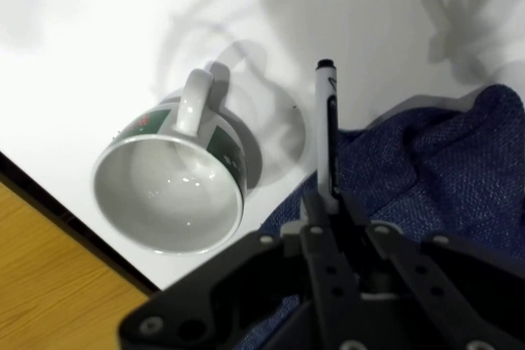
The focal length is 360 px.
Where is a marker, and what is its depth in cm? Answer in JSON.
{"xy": [325, 71], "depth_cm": 15.3}
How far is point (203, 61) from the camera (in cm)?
30.5
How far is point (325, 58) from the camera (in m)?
0.300
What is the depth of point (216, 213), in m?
0.345
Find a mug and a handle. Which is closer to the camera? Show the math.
Mug: at (169, 176), depth ≈ 35.3 cm
Handle: at (195, 91), depth ≈ 25.0 cm
Comparison: 25.0 < 35.3
Closer: handle
